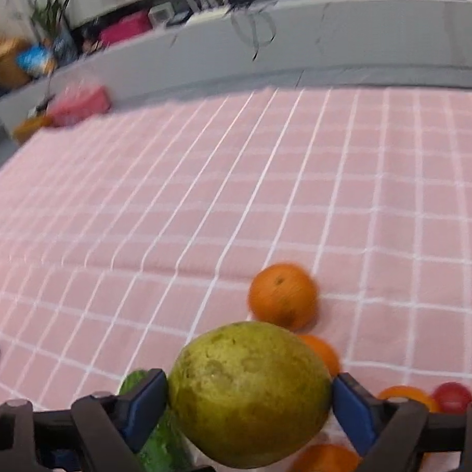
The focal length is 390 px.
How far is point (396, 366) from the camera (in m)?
0.225
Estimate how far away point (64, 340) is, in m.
0.313
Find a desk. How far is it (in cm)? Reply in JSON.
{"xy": [309, 207], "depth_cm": 33.1}
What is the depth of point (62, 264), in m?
0.380
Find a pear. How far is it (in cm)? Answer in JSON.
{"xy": [251, 394], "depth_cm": 11.1}
